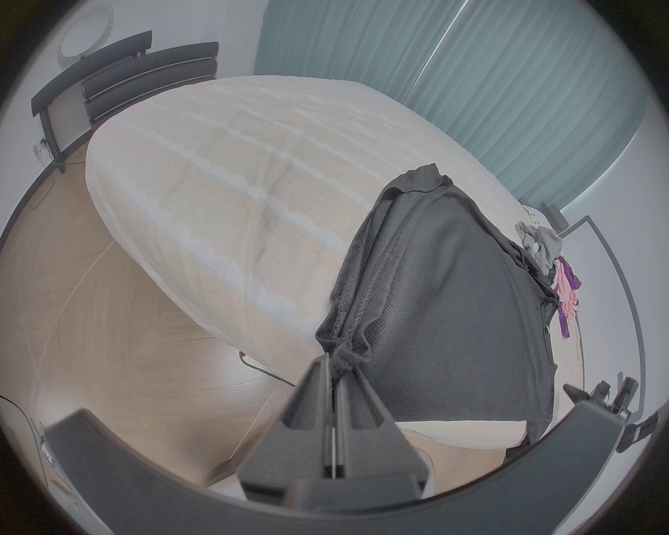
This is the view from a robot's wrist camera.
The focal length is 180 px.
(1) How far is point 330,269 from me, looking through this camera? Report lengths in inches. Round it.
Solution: 6 in.
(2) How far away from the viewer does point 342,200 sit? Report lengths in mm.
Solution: 196 mm.
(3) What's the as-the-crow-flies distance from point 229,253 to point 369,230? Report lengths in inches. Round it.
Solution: 5 in.
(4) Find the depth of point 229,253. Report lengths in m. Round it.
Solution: 0.13 m.
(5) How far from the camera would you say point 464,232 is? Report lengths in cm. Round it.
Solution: 26 cm.
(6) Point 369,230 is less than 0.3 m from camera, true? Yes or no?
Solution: Yes.
